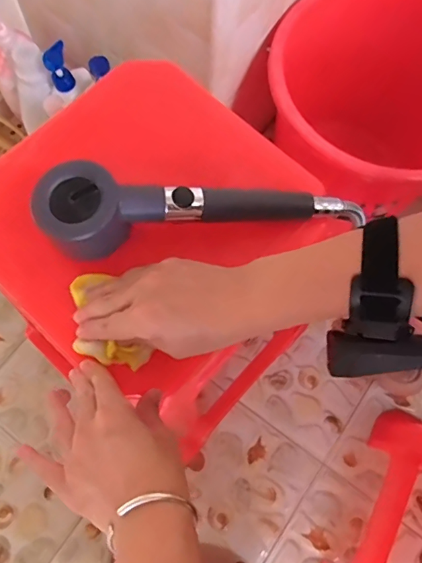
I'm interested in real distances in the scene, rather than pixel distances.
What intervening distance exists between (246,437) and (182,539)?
0.62 m

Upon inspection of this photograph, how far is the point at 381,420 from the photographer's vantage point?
897 millimetres

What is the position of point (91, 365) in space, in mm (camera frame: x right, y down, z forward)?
(-99, 69, 386)

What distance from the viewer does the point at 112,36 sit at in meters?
0.78

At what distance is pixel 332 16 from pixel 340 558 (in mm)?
955

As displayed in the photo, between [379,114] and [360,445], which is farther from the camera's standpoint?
[379,114]

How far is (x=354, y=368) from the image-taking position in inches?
12.77

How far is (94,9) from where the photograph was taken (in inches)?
29.39

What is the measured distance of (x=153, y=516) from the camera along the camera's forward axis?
0.935ft

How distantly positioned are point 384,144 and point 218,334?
33.96 inches

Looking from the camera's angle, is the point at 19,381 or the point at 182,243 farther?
the point at 19,381

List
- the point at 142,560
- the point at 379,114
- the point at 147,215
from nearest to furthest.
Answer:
the point at 142,560, the point at 147,215, the point at 379,114

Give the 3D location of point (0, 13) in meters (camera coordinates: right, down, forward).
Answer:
(-0.399, -0.508, 0.883)

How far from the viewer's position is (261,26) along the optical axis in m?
0.71

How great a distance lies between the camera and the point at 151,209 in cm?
38.5

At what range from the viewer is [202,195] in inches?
15.58

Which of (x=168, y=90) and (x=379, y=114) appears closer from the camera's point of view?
(x=168, y=90)

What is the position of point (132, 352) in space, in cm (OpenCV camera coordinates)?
(-6.4, 5.8, 38.2)

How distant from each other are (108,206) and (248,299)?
14.1 cm

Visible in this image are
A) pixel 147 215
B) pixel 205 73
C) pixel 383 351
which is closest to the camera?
pixel 383 351

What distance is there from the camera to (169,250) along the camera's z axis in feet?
1.44

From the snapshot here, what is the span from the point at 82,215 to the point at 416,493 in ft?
2.65

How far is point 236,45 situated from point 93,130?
1.066ft
